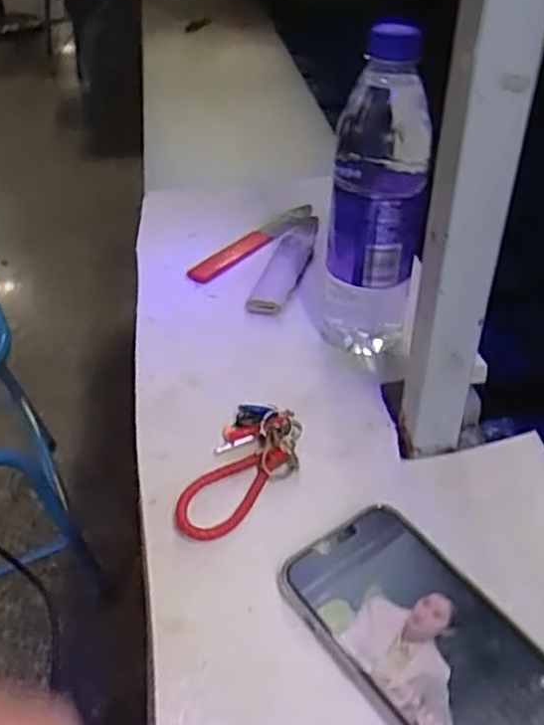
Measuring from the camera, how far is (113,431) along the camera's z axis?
1.506 meters

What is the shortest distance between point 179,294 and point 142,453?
17.1cm

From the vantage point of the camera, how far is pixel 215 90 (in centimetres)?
115.9

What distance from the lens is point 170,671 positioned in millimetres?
368

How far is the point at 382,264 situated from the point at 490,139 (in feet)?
0.525

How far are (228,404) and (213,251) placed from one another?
0.184 meters

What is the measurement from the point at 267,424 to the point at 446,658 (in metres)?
0.168

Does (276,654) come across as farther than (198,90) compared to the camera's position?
No

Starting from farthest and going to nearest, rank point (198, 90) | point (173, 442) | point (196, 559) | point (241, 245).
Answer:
1. point (198, 90)
2. point (241, 245)
3. point (173, 442)
4. point (196, 559)

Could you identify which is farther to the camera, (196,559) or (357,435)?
(357,435)

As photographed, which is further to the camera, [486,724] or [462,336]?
[462,336]

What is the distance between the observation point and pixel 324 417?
493 millimetres

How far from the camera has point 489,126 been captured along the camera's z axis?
0.329 metres

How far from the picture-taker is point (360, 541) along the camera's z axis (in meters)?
0.408

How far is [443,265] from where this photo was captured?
0.373 meters

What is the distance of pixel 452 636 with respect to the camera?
0.369m

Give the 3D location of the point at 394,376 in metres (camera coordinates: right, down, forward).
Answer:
(0.088, 0.010, 0.524)

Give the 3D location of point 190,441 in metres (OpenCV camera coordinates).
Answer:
(-0.053, 0.050, 0.479)

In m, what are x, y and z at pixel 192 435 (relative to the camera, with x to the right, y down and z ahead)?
(-0.052, 0.047, 0.484)

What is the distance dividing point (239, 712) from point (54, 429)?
1.223 meters

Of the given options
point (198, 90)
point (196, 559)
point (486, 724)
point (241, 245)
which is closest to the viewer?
point (486, 724)

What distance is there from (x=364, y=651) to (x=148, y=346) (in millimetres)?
280

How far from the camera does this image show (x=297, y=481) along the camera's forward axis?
1.485 ft
